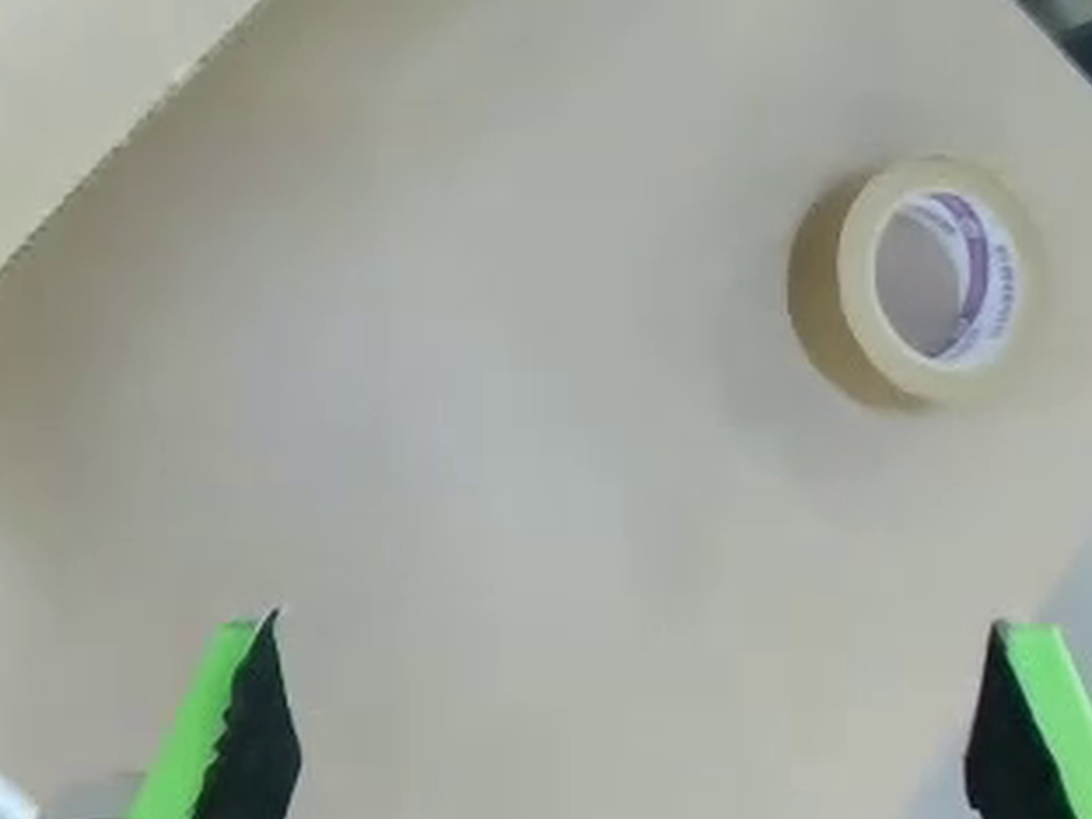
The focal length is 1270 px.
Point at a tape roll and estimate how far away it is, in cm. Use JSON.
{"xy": [911, 285], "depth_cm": 59.6}
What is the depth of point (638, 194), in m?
0.564
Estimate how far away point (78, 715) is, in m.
0.473
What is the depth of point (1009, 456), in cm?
60.3
